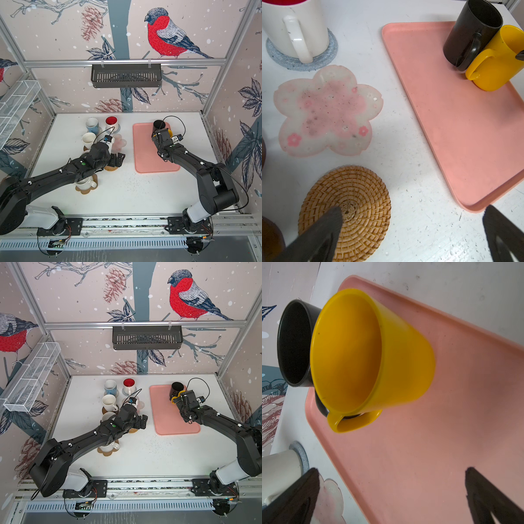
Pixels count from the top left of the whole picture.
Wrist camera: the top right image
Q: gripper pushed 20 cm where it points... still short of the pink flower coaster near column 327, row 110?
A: no
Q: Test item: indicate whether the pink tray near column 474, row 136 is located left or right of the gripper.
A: right
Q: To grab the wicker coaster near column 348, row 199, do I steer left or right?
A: left
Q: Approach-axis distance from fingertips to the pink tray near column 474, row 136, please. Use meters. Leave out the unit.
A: 0.186
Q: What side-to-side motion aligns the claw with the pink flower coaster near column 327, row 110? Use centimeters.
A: left 12.7
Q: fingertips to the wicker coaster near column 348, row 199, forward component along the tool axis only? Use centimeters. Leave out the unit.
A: 7.1
